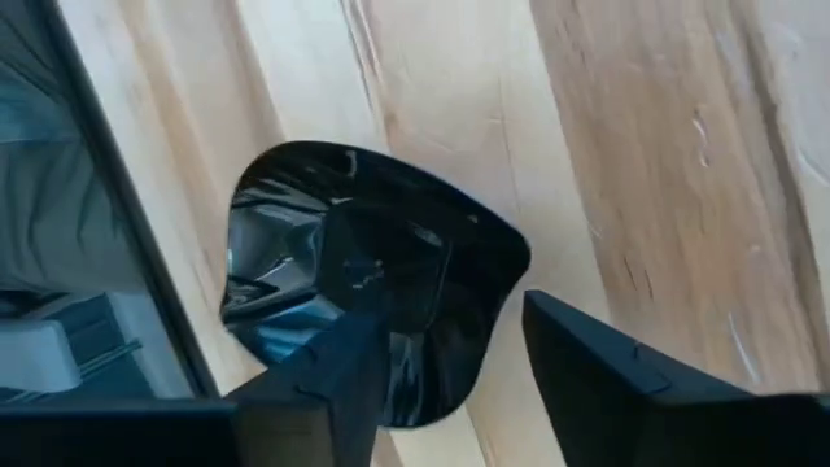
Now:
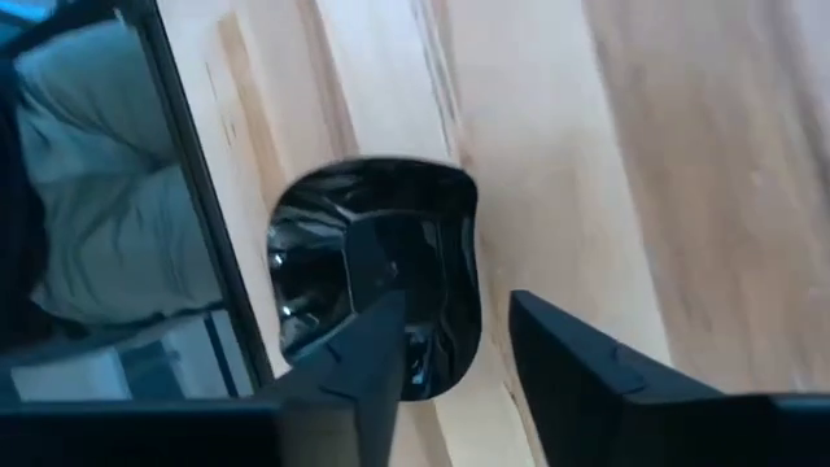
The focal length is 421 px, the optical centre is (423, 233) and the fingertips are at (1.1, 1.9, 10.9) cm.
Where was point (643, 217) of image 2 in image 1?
[581, 175]
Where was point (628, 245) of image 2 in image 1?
[566, 207]
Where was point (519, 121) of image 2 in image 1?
[445, 68]
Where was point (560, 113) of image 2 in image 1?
[489, 55]
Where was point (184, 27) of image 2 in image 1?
out of view
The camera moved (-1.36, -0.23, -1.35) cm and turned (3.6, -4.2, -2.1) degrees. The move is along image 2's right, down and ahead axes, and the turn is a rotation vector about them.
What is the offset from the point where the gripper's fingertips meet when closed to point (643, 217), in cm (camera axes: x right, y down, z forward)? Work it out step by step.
Match in image 1: (581, 175)
Lens distortion: small
Without the rotation = (581, 175) rotated by (-3.6, 4.2, 2.1) degrees = (618, 207)
Parallax in x = 618 - 643 = -25 px
Pixels from centre = 618 - 423 = 195 px
Depth = (focal length · move right - pixels from centre · move ahead) / parallax = (421 · (-1.36) - 195 · (-1.35)) / (-25) = (-572.56 - (-263.25)) / (-25) = -309.31 / (-25) = 12.4 cm
Right of the camera = (x - centre x) · depth / focal length = (643 - 423) · 12.4 / 421 = 6.5 cm
Down from the camera = (y - centre y) · depth / focal length = (217 - 233) · 12.4 / 421 = -0.5 cm
Offset = (right, down, depth) - fingertips = (6.5, -0.5, 12.4) - (1.1, 1.9, 10.9) = (5.4, -2.4, 1.5) cm
If I closed now, would that point be between the fingertips? no
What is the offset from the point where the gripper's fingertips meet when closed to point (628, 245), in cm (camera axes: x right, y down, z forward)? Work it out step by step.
Match in image 1: (566, 207)
Lens distortion: small
Without the rotation = (566, 207) rotated by (-3.6, 4.2, 2.1) degrees = (602, 239)
Parallax in x = 602 - 628 = -26 px
Pixels from centre = 602 - 423 = 179 px
Depth = (focal length · move right - pixels from centre · move ahead) / parallax = (421 · (-1.36) - 179 · (-1.35)) / (-26) = (-572.56 - (-241.65)) / (-26) = -330.91 / (-26) = 12.7 cm
Right of the camera = (x - centre x) · depth / focal length = (628 - 423) · 12.7 / 421 = 6.2 cm
Down from the camera = (y - centre y) · depth / focal length = (245 - 233) · 12.7 / 421 = 0.4 cm
Offset = (right, down, depth) - fingertips = (6.2, 0.4, 12.7) - (1.1, 1.9, 10.9) = (5.1, -1.5, 1.8) cm
If I closed now, would that point be between the fingertips? no
